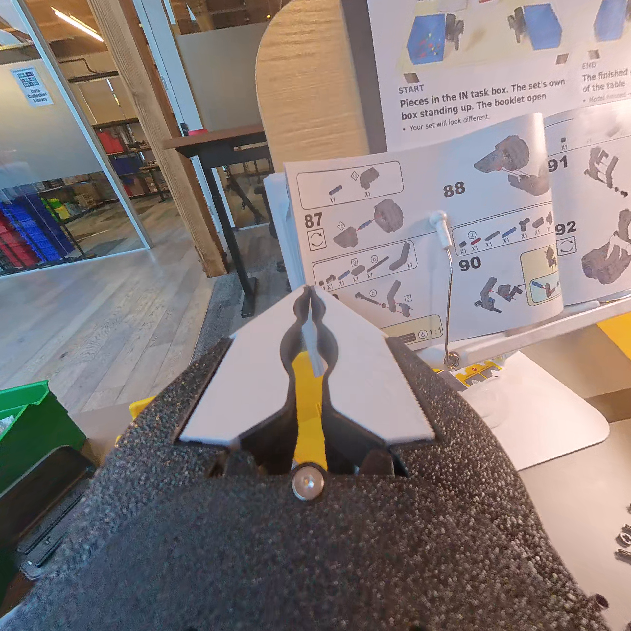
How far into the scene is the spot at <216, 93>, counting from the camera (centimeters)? About 275.0 cm
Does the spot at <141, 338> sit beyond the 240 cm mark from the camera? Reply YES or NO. NO
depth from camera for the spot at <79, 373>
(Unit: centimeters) About 156.2 cm
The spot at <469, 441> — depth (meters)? About 0.064 m
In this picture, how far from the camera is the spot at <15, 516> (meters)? About 0.229 m
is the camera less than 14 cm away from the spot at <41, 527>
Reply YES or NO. NO
